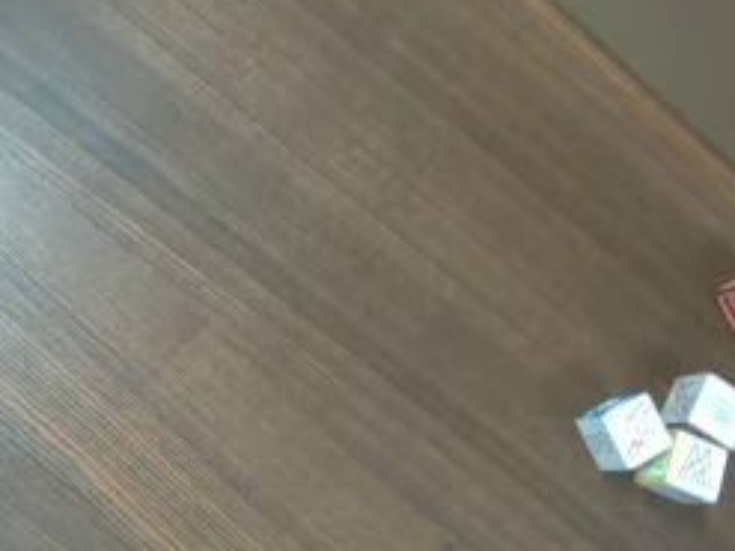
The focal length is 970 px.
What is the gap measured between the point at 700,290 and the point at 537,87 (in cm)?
15.0

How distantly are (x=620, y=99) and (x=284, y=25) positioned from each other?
206 mm

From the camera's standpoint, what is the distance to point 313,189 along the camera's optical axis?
0.517m

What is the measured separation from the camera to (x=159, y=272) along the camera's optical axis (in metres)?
0.481

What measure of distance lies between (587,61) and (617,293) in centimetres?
14.1

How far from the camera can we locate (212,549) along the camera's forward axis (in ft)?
1.501

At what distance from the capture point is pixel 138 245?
1.575 ft

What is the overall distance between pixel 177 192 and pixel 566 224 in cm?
22.0

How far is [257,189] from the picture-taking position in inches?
19.98

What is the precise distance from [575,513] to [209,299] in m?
0.222

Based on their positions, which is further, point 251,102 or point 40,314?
point 251,102

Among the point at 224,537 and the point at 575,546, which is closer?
the point at 224,537

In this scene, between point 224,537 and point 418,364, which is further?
point 418,364

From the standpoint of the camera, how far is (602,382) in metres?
0.543

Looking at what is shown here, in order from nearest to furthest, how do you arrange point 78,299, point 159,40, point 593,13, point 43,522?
point 43,522 → point 78,299 → point 159,40 → point 593,13

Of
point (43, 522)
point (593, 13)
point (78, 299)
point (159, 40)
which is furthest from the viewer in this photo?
point (593, 13)

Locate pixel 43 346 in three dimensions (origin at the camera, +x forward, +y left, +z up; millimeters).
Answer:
(455, 157, -35)

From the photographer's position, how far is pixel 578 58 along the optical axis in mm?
589

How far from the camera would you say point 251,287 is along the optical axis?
49.4cm

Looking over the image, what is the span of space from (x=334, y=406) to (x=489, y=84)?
209 millimetres

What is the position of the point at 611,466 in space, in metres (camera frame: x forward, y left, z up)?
(0.518, -0.125, -0.099)

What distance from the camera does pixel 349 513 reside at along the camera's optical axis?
1.584 feet

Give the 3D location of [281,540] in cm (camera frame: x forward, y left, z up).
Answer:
(46.9, 4.3, -12.9)
